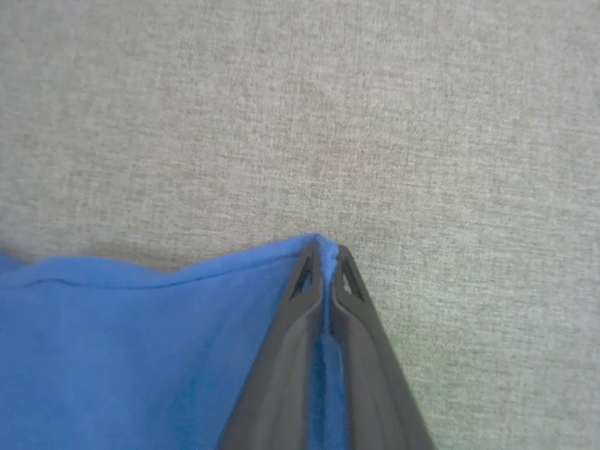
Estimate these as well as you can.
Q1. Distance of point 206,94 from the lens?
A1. 10.7 cm

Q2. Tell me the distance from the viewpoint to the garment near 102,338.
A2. 10.0 cm

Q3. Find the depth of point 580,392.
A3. 9.6 cm

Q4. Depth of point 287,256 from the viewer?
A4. 10.0 cm

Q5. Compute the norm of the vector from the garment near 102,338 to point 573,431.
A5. 15.8 cm

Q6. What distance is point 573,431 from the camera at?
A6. 9.6 cm

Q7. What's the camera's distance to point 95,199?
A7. 10.5 cm

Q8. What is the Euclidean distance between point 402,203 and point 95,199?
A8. 10.3 cm

